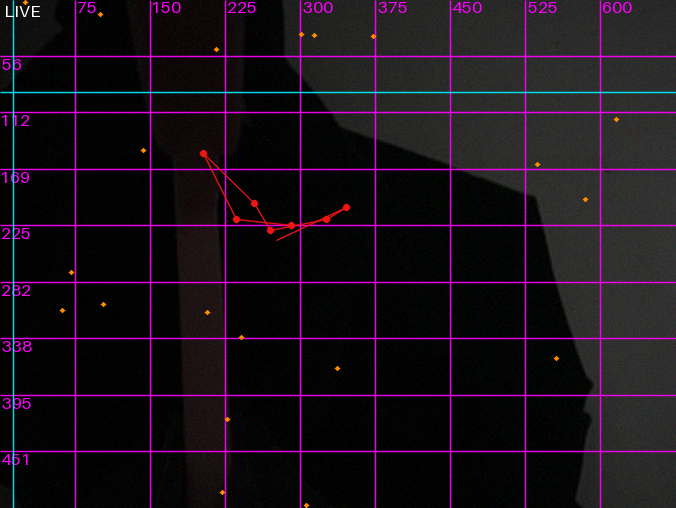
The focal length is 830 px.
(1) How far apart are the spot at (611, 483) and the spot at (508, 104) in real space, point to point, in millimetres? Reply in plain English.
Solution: Straight line: 227 millimeters.
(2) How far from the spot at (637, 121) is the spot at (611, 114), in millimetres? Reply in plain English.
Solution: Roughly 15 millimeters in a straight line.
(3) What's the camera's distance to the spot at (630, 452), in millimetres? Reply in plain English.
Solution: It's 419 millimeters away.
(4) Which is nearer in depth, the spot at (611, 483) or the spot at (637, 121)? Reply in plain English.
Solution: The spot at (611, 483) is nearer the lens.
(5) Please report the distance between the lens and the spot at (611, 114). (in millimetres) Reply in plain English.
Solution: I'd estimate 527 millimeters.
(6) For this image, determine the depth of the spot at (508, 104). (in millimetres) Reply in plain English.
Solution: About 518 millimeters.
